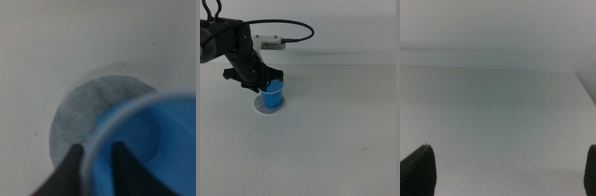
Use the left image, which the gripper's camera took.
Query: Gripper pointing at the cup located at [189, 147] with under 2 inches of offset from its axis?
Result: no
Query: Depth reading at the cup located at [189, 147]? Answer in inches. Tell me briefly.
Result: The cup located at [189, 147] sits about 6.9 inches away.
